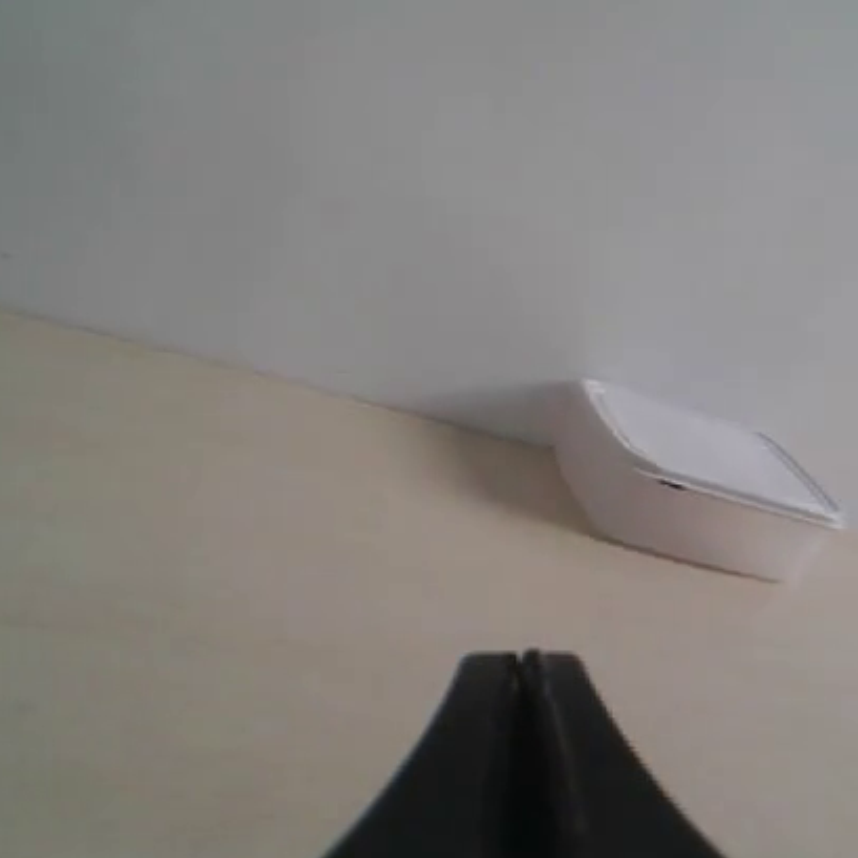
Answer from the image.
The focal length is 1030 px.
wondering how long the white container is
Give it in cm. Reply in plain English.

Maybe 19.9cm.

